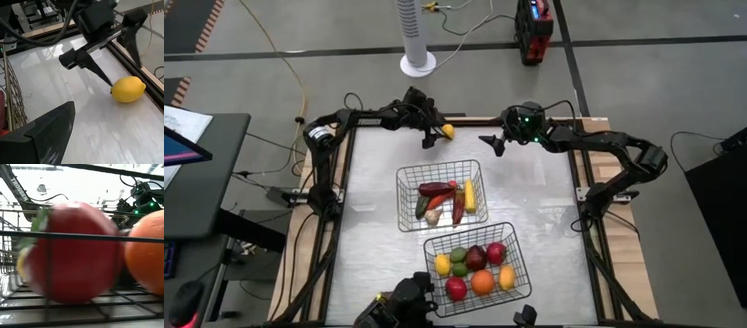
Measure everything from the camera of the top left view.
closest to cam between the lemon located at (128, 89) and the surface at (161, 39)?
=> It's the lemon located at (128, 89).
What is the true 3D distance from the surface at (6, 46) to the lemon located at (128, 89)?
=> ~49.7 cm
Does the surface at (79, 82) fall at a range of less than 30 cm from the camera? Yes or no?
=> no
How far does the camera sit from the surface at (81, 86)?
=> Approximately 37.4 cm.
